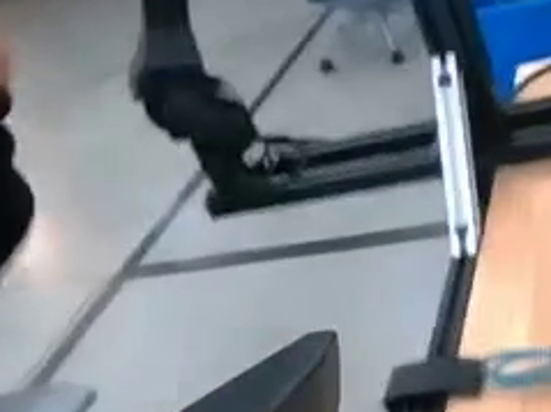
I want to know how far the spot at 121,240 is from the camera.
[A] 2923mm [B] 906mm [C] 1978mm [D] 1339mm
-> [A]
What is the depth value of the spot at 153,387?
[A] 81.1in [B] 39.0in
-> [A]
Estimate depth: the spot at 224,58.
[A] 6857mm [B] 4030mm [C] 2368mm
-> [B]
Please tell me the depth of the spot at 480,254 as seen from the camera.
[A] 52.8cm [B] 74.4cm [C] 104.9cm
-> [A]
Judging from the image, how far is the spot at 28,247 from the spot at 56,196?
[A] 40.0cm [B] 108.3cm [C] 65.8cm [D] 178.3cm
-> [A]
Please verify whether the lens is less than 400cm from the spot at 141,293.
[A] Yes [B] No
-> [A]
